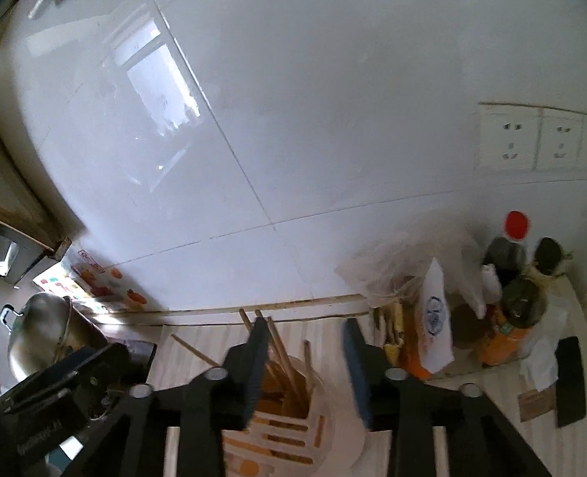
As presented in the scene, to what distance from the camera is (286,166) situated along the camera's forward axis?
26.6cm

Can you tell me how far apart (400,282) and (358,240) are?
3.06 inches

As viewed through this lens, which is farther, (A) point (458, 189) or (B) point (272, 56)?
(A) point (458, 189)

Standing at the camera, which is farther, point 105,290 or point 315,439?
point 105,290

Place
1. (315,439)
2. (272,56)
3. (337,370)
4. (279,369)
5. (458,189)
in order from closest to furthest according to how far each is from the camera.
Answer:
(315,439) < (272,56) < (279,369) < (458,189) < (337,370)

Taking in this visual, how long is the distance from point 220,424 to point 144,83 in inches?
11.53

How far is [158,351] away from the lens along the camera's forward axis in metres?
0.534

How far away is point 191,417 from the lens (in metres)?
0.054

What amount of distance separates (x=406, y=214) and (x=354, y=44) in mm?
203

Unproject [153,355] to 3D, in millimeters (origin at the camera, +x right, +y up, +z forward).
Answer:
(-361, -287, 532)

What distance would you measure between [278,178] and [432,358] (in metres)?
0.263

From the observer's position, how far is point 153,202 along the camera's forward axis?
0.318 m

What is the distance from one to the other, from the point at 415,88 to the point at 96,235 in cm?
53.8

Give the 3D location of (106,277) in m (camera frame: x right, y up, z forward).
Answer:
(-0.454, -0.081, 0.492)

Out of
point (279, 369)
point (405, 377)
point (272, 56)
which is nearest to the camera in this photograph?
point (405, 377)

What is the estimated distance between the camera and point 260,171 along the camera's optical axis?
0.274 meters

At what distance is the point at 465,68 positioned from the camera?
6.12 inches

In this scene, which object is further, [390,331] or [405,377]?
[390,331]

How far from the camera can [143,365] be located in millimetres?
514

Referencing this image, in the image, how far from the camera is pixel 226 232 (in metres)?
0.348

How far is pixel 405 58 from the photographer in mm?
166

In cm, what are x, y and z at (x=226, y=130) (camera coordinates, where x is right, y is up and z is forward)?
(-6.9, 11.1, 24.1)

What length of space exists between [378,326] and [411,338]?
1.92 inches
